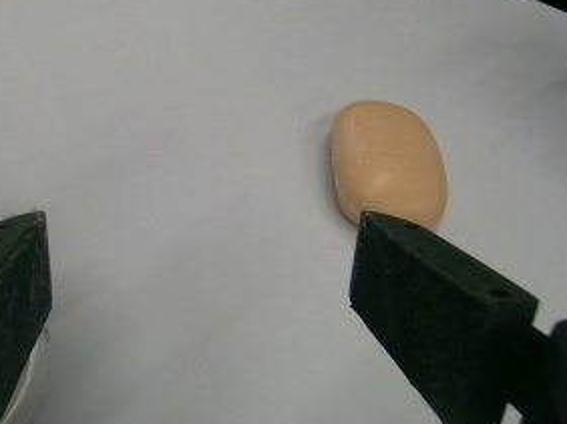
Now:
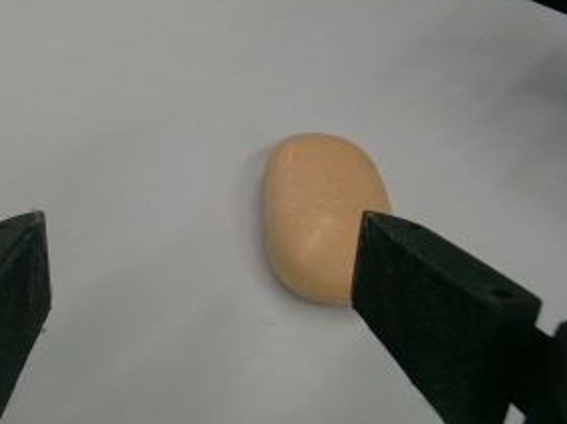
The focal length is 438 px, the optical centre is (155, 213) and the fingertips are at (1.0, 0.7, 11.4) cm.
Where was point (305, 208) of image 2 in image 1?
[371, 153]
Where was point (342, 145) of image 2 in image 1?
[400, 111]
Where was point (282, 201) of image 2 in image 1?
[350, 148]
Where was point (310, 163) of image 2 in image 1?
[373, 121]
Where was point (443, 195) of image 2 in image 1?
[486, 164]
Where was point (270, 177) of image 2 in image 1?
[338, 131]
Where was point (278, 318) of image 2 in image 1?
[343, 243]
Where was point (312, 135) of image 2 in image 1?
[374, 102]
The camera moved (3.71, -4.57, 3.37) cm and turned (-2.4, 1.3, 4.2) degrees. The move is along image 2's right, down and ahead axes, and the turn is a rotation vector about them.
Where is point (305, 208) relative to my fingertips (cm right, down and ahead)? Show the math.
Same point in image 1: (371, 153)
Lens distortion: small
Without the rotation = (371, 153) rotated by (2.4, -1.3, -4.2) degrees = (355, 120)
Parallax in y = 120 - 208 = -88 px
Pixels from centre = 120 - 213 = -93 px
Depth = (focal length * move down - pixels from centre * move ahead) / parallax = (438 * (-4.57) - (-93) * 3.37) / (-88) = (-2001.66 - (-313.41)) / (-88) = -1688.25 / (-88) = 19.2 cm
Right of the camera = (x - centre x) * depth / focal length = (305 - 155) * 19.2 / 438 = 6.6 cm
Down from the camera = (y - centre y) * depth / focal length = (208 - 213) * 19.2 / 438 = -0.2 cm
From the fingertips = (right, down, depth) - fingertips = (6.6, -0.2, 19.2) - (1.0, 0.7, 11.4) = (5.6, -0.9, 7.8) cm
Is that point where the fingertips would close? no
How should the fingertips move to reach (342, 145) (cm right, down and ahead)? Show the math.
Same point in image 1: (400, 111)
Lens distortion: small
Without the rotation = (400, 111) rotated by (2.4, -1.3, -4.2) degrees = (381, 75)
Parallax in y = 75 - 145 = -70 px
Pixels from centre = 75 - 213 = -138 px
Depth = (focal length * move down - pixels from centre * move ahead) / parallax = (438 * (-4.57) - (-138) * 3.37) / (-70) = (-2001.66 - (-465.06)) / (-70) = -1536.6 / (-70) = 22.0 cm
Right of the camera = (x - centre x) * depth / focal length = (342 - 155) * 22.0 / 438 = 9.4 cm
Down from the camera = (y - centre y) * depth / focal length = (145 - 213) * 22.0 / 438 = -3.4 cm
From the fingertips = (right, down, depth) - fingertips = (9.4, -3.4, 22.0) - (1.0, 0.7, 11.4) = (8.4, -4.1, 10.6) cm
Is that point where the fingertips would close? no
